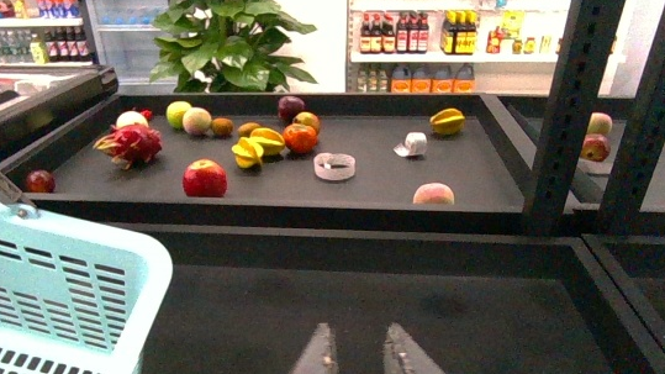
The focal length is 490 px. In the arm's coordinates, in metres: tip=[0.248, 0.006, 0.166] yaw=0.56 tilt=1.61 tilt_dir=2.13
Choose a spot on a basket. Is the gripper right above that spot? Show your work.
Basket: pixel (61, 293)
Spot straight below the gripper: below the picture
Gap right in the picture ≈ -0.250 m
Gap up in the picture ≈ 0.300 m
Picture right, in the arm's axes = (cos(yaw), sin(yaw)) = (cos(0.56), sin(0.56)) = (0.847, 0.531)
Picture up, in the arm's axes = (-sin(yaw), cos(yaw)) = (-0.531, 0.847)
Move = gap right × picture right + gap up × picture up = -0.250 × (0.847, 0.531) + 0.300 × (-0.531, 0.847) = (-0.371, 0.121) m
Goal = tip + move = (0.248, 0.006) + (-0.371, 0.121) = (-0.123, 0.127) m
Distance to move = √((-0.371)² + 0.121²) = 0.390 m
Lined up (within 0.02 m)? 0.390 ≥ 0.02, so no
